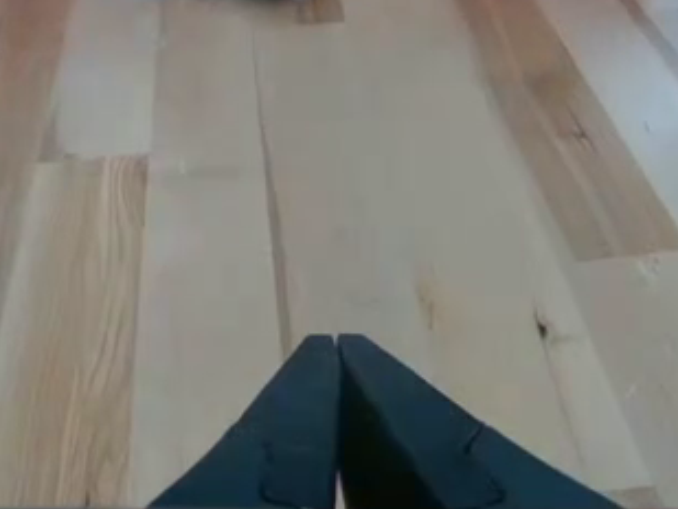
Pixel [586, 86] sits 29cm from the camera.
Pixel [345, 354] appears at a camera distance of 10cm.
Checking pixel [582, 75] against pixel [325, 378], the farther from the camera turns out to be pixel [582, 75].
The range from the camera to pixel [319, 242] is 24cm.
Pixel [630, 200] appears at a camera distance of 25cm.
